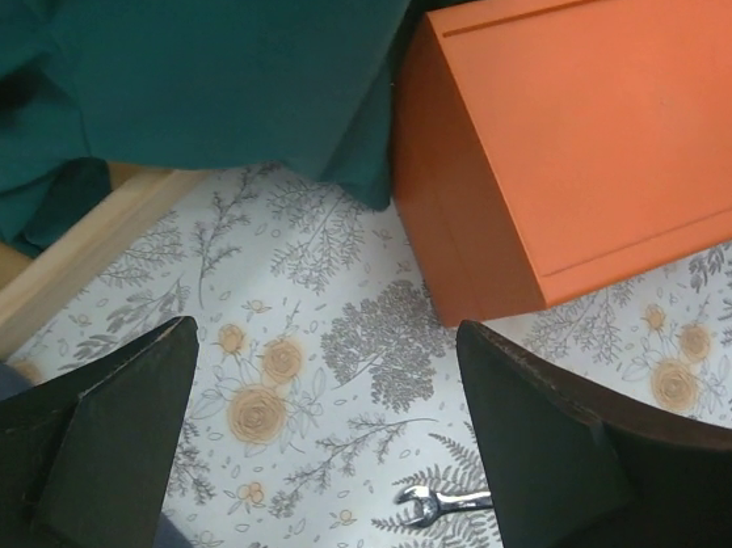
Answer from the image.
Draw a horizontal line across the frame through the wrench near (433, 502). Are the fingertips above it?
Yes.
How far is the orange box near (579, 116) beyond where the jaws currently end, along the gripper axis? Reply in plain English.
0.15 meters in the pointing direction.
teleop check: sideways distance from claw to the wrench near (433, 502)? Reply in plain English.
Roughly 0.07 meters right for the wrench near (433, 502).
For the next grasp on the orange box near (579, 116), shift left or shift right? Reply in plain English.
Right, as far as I can tell.
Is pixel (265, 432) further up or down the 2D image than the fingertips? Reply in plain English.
In the 2D image, pixel (265, 432) appears further down.
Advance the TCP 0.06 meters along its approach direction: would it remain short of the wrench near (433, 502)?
no
